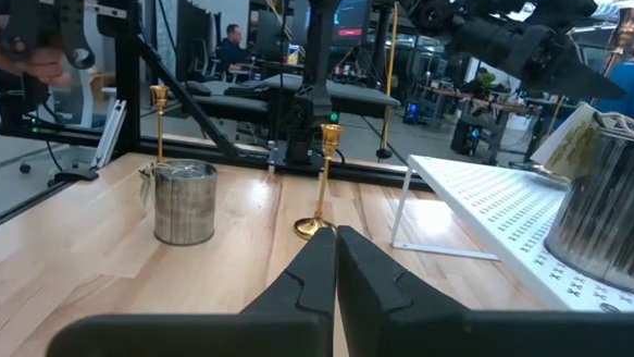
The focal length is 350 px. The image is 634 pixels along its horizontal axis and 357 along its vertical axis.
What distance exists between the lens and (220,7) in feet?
12.51

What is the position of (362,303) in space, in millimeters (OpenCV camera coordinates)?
(9, 26, 74)

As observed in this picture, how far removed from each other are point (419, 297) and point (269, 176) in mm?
671

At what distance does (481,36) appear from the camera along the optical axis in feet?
1.56

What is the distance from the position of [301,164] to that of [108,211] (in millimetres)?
388

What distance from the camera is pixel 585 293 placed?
0.21 meters

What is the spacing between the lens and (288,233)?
512mm

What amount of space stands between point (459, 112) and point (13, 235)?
15.492ft

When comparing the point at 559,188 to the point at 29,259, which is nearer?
the point at 29,259

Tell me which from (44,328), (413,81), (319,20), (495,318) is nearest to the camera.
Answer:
(495,318)

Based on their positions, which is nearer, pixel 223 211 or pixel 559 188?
pixel 559 188

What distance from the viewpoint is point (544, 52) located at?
16.29 inches

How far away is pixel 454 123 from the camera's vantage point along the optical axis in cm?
460.3

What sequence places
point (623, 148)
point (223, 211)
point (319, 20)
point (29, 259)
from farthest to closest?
point (319, 20) > point (223, 211) > point (29, 259) > point (623, 148)

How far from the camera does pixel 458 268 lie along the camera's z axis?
0.49m

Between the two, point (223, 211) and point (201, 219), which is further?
point (223, 211)

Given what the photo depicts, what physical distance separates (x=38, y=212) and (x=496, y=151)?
439.4cm

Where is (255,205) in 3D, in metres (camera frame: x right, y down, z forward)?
(-0.103, 0.044, 0.583)

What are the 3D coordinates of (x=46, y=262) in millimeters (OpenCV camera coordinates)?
(-292, 91, 366)

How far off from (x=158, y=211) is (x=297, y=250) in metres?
0.18

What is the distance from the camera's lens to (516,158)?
4278 millimetres

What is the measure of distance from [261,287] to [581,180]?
11.96 inches

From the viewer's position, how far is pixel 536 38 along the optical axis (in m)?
0.41
